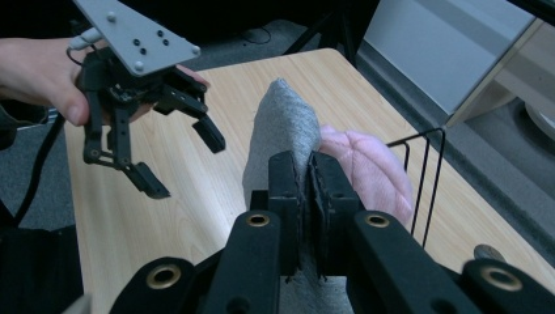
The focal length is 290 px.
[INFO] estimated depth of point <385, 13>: 1.573m.
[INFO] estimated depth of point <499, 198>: 1.228m.
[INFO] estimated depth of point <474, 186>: 1.252m.
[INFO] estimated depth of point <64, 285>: 0.357m.
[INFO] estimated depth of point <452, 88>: 1.377m.
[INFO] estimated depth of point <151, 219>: 0.389m.
